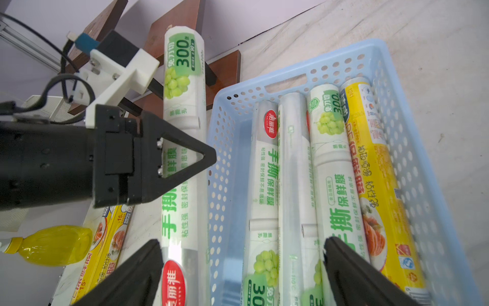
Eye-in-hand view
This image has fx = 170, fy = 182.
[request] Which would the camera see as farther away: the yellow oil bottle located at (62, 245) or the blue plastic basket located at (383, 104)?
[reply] The yellow oil bottle.
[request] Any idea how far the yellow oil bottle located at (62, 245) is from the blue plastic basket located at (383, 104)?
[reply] Around 747 millimeters.
